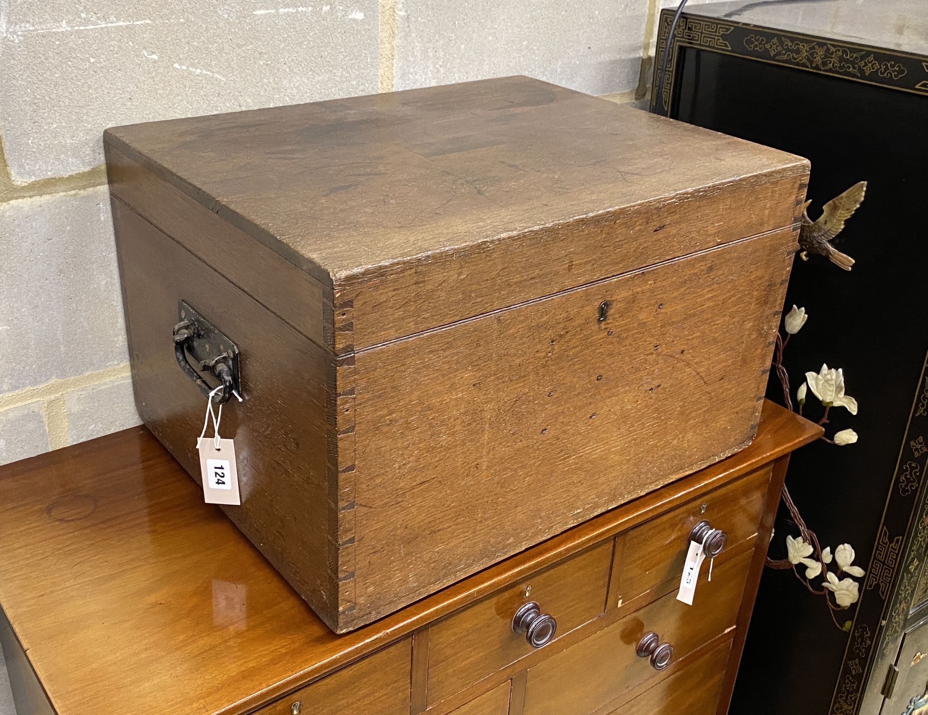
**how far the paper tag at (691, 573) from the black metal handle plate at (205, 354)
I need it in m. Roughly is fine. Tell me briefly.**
0.5m or so.

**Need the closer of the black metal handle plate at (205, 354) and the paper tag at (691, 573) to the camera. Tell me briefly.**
It looks like the black metal handle plate is nearer.

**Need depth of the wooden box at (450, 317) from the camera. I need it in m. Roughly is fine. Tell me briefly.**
About 1.1m.

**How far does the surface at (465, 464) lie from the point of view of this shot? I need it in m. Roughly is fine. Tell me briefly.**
Roughly 1.2m from the viewpoint.

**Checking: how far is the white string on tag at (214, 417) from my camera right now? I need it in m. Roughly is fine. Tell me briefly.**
That's 1.2m.

